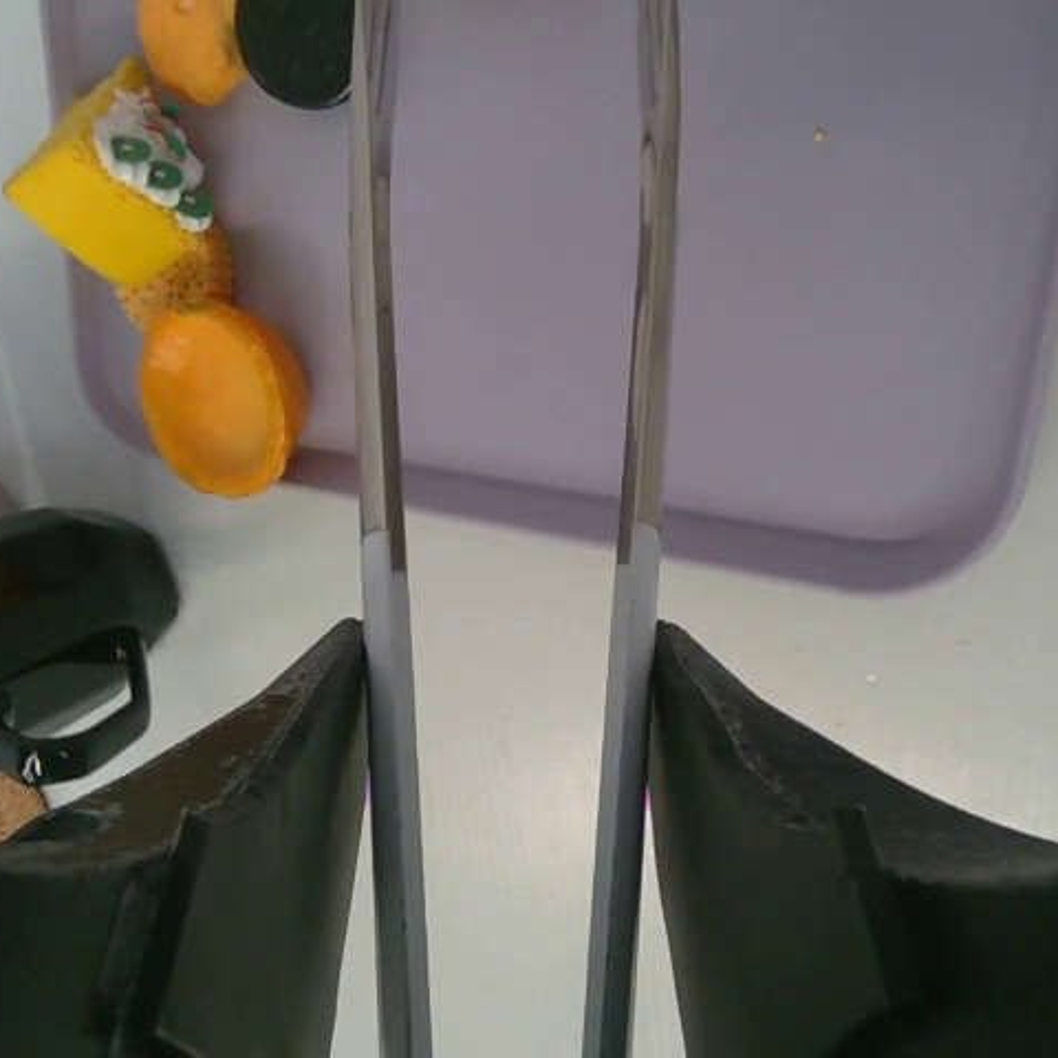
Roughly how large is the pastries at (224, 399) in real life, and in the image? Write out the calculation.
Actual size ≈ 6.2 cm
Edges: (224, 298), (224, 494)
Size in pixels = 494 − 298 = 196 px
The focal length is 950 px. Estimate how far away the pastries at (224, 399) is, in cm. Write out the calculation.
Depth = focal length × actual size / size in pixels = 950 × 6.2 / 196 = 30.1 cm
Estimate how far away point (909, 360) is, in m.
0.226
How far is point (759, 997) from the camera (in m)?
0.080
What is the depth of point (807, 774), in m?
0.088
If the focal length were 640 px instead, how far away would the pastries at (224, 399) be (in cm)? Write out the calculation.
Depth = focal length × actual size / size in pixels = 640 × 6.2 / 196 = 20.2 cm
